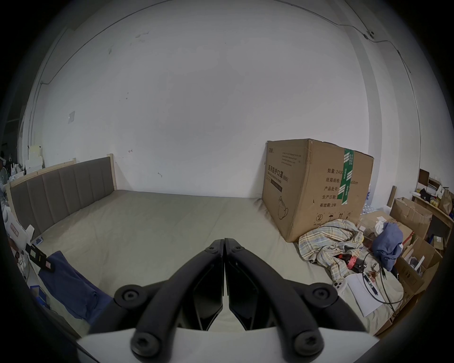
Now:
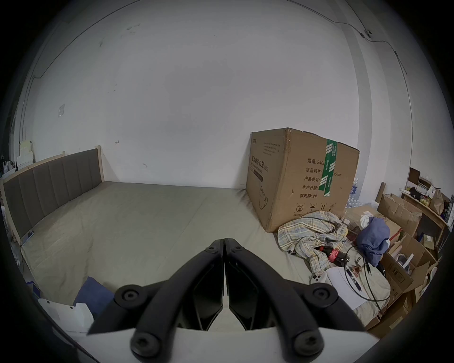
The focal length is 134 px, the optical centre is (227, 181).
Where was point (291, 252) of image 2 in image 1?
[313, 261]
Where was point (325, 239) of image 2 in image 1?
[344, 247]
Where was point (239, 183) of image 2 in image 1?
[255, 192]
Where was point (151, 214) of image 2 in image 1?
[169, 225]
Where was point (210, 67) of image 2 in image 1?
[224, 76]
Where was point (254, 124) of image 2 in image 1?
[267, 133]
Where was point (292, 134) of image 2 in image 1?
[313, 144]
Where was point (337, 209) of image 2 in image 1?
[353, 216]
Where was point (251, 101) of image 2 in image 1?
[266, 110]
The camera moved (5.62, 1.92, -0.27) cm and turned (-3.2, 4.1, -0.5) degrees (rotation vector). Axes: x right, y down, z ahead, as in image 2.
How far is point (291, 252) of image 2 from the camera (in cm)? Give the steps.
Same point in image 1: (313, 261)
Lens distortion: too large to triangulate
Depth by eye ≈ 45.6 cm
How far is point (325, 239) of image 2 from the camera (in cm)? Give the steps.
Same point in image 1: (344, 247)
Lens distortion: too large to triangulate
Depth by eye ≈ 46.4 cm
